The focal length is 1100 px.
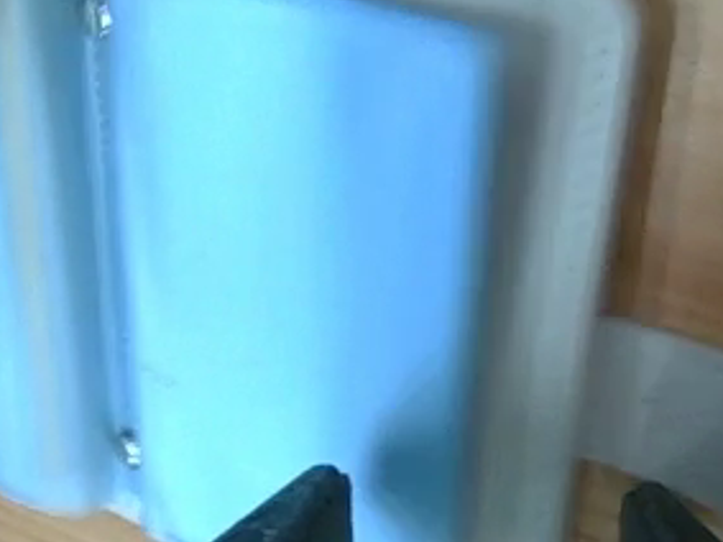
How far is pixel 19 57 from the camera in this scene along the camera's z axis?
0.167m

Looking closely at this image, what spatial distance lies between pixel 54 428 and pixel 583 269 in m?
0.101

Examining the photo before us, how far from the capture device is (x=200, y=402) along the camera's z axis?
173 millimetres

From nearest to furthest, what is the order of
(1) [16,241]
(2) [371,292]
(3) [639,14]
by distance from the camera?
(3) [639,14], (2) [371,292], (1) [16,241]

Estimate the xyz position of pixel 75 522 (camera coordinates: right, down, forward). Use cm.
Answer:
(-5.3, 4.8, 21.5)

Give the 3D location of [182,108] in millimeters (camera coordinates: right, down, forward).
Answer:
(-23, -21, 155)

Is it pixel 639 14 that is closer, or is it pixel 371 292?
pixel 639 14

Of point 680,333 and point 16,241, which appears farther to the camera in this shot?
point 16,241

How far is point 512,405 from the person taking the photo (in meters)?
0.143

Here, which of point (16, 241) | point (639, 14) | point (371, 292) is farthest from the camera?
point (16, 241)

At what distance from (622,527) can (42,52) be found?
0.105 meters

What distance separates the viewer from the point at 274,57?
0.471 feet

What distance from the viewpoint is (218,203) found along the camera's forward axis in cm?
15.6

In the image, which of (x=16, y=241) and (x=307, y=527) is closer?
(x=307, y=527)

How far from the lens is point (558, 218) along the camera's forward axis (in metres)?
0.133

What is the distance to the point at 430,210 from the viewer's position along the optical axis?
0.136 meters

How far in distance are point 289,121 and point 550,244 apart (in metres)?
0.037

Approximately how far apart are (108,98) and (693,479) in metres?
0.097

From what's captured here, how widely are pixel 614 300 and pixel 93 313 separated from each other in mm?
86

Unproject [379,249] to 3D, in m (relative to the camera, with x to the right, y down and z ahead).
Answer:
(0.003, -0.003, 0.143)

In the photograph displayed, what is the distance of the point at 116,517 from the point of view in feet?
0.675

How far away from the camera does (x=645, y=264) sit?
0.437 feet
